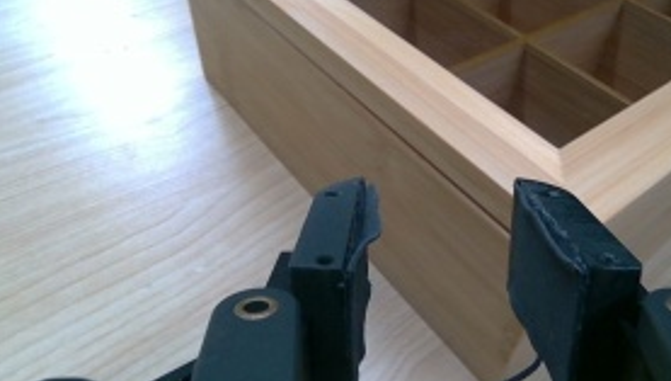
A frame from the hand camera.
pixel column 376, row 91 depth from viewpoint: 16.2 cm
more distant of pixel column 90, row 20 / pixel column 572, row 183: pixel column 90, row 20
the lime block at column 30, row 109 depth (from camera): not in view
box pixel: column 415, row 100
